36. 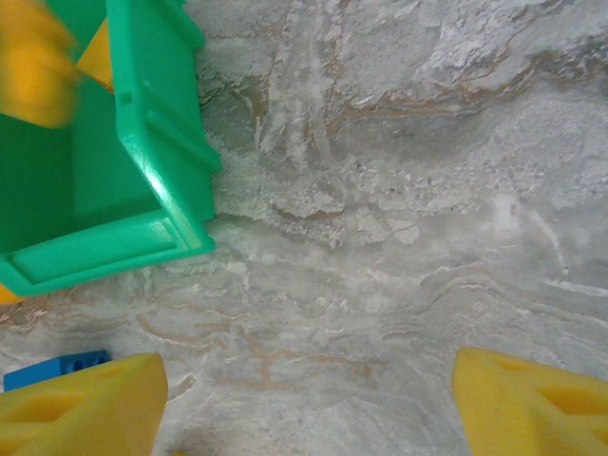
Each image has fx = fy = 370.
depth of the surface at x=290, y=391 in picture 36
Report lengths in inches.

About 7.3 inches.

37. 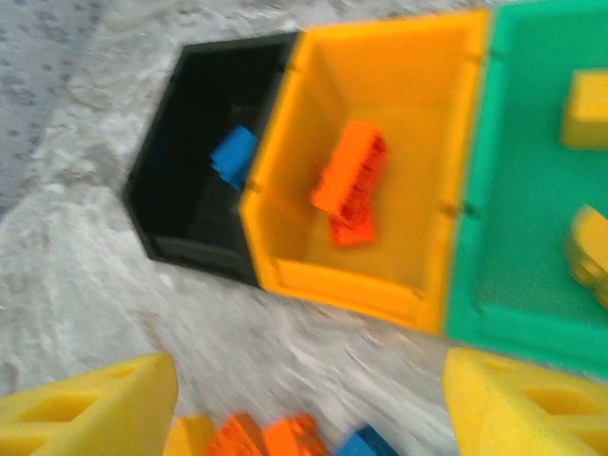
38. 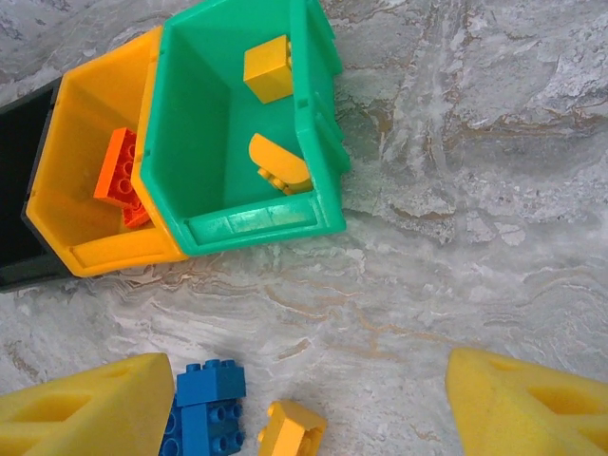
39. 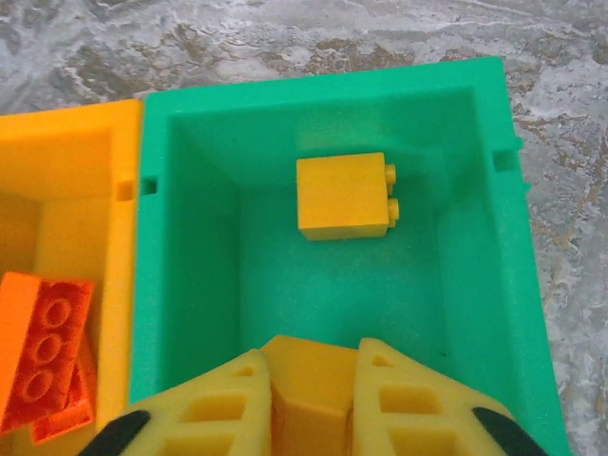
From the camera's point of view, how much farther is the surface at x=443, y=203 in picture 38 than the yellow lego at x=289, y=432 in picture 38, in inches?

Roughly 1.4 inches farther from the camera.

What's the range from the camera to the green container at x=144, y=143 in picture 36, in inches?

5.8 inches, roughly.

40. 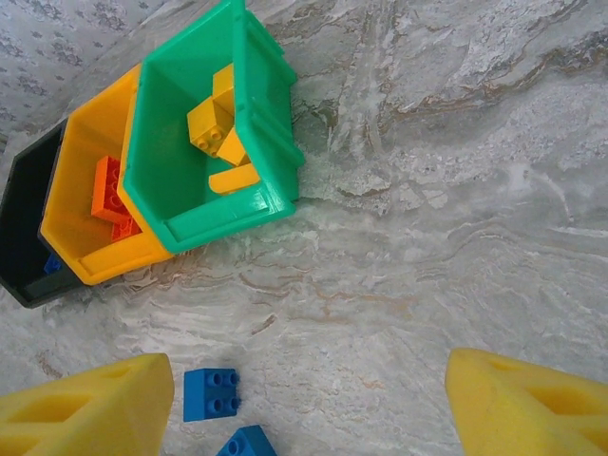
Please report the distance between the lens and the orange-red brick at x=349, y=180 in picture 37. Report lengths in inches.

About 9.4 inches from the camera.

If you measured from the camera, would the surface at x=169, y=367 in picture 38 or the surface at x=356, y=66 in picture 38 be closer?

The surface at x=169, y=367 in picture 38, by the look of it.

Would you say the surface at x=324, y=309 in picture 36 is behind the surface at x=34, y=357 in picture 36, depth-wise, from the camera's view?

No.

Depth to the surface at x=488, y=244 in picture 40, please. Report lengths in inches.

Roughly 8.1 inches from the viewpoint.

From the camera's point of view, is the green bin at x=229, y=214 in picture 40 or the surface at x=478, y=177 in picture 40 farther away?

The green bin at x=229, y=214 in picture 40 is deeper.

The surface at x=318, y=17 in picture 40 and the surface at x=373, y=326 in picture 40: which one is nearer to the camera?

The closer one is the surface at x=373, y=326 in picture 40.

